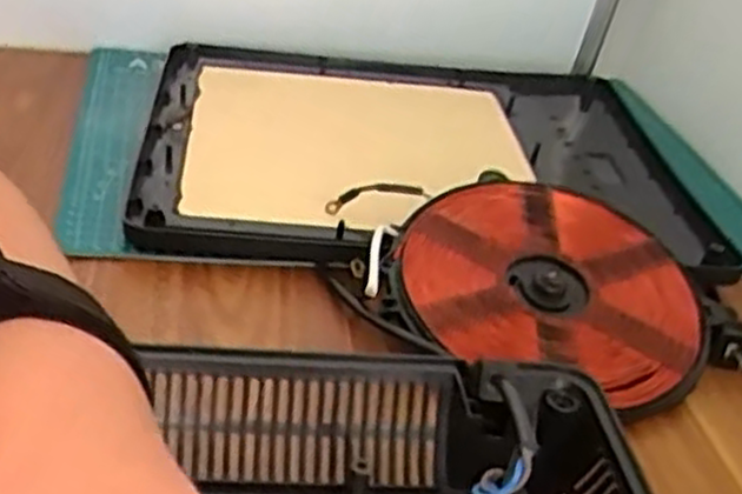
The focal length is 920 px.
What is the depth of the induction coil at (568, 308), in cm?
47.2
